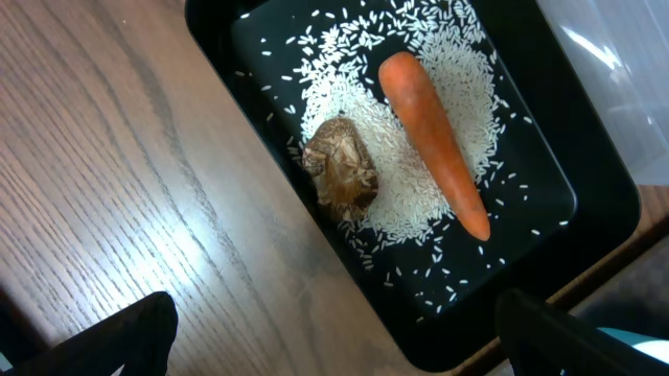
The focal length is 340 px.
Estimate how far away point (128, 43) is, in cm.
21.3
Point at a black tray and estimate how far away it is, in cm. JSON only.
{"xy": [581, 193], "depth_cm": 25.3}
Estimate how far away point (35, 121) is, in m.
0.209
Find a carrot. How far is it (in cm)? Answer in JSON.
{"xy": [408, 87], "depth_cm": 20.8}
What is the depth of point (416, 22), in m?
0.235
